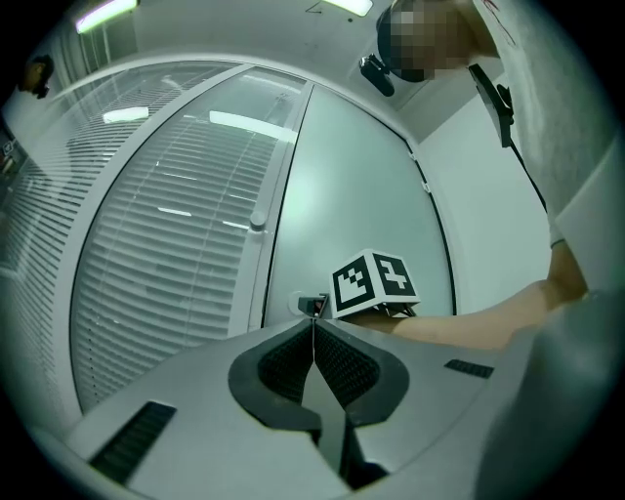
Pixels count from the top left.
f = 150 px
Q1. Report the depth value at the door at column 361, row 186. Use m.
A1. The depth is 0.476 metres.

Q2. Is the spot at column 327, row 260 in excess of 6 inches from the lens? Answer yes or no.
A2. Yes.

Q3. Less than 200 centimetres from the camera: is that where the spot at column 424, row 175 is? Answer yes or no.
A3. Yes.

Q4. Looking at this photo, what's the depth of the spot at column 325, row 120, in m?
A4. The spot at column 325, row 120 sits about 0.539 metres away.

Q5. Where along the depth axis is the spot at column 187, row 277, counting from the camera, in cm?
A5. Depth: 21.4 centimetres.

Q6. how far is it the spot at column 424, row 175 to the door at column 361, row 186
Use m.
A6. It comes to 0.712 metres.

